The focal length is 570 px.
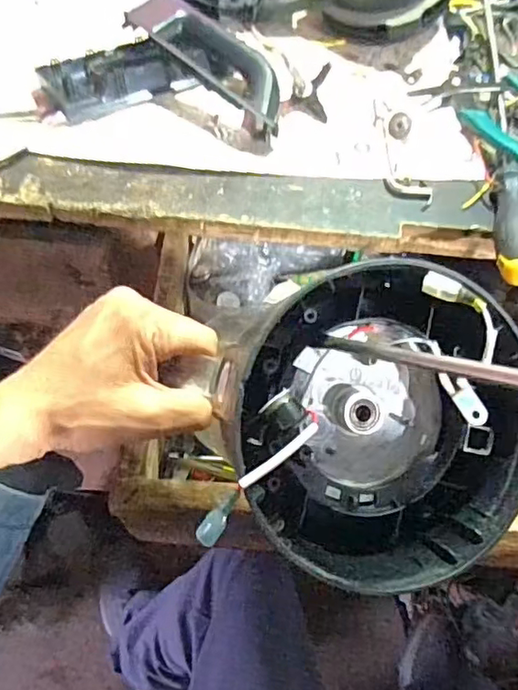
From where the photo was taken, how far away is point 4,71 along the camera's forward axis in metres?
0.465

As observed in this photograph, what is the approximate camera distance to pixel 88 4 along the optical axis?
0.536 metres

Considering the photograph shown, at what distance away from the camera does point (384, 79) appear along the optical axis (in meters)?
0.488

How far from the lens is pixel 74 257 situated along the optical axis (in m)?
0.488

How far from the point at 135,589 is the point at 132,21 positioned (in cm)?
86.2

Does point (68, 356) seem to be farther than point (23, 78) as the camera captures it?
No

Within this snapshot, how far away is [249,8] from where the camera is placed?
1.660 ft

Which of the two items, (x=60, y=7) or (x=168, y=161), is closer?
(x=168, y=161)

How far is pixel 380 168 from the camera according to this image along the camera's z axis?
0.428 m

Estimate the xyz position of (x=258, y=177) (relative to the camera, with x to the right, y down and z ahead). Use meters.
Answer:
(-0.001, -0.125, 0.423)

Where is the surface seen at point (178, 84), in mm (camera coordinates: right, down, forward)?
(-67, -215, 464)

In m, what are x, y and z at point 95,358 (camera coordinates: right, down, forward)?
(-0.085, 0.007, 0.297)

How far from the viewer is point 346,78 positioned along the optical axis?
0.490 meters

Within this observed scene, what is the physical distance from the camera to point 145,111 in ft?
1.468

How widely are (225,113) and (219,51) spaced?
0.058 meters

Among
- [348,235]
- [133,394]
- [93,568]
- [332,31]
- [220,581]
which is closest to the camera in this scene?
[133,394]

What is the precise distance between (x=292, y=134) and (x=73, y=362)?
26.0 cm

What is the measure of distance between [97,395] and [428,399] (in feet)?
0.546

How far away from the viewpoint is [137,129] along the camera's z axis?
43.8cm

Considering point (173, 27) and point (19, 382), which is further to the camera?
point (173, 27)

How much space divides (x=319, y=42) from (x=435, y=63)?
0.103 metres

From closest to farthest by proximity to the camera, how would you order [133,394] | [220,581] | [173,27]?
[133,394] → [173,27] → [220,581]

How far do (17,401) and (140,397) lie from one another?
0.064 meters
